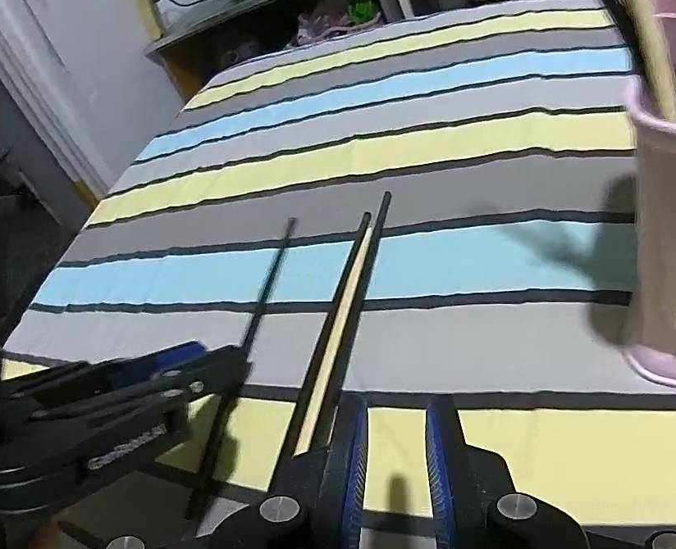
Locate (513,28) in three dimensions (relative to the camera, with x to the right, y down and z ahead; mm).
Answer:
(159, -234, 415)

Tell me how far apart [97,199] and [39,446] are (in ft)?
4.830

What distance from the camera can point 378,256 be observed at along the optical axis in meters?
0.270

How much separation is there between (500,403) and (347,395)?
6.7 cm

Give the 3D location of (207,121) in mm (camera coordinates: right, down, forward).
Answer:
(-146, -168, 530)

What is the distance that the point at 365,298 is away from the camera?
0.253m

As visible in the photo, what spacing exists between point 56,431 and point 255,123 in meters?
0.382

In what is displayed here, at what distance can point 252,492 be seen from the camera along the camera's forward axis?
0.666ft

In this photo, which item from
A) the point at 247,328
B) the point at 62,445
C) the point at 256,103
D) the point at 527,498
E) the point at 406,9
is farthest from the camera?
the point at 406,9

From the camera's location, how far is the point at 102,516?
0.225m

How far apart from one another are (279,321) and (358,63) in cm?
32.3

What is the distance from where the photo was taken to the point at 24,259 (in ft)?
7.845

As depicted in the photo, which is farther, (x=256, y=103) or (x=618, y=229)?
(x=256, y=103)

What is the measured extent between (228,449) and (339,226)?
0.476ft

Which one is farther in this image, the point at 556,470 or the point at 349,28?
the point at 349,28

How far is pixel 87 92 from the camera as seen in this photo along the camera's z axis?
46.46 inches

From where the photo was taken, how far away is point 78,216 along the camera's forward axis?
197.2 centimetres

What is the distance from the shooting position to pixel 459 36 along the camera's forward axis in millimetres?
442

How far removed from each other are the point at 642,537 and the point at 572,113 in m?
0.258

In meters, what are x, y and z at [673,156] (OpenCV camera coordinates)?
(0.081, -0.029, 0.101)

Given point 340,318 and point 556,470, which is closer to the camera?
point 556,470

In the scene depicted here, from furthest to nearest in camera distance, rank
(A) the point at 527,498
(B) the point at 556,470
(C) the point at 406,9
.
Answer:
(C) the point at 406,9
(B) the point at 556,470
(A) the point at 527,498

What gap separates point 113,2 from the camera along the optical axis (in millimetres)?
1176
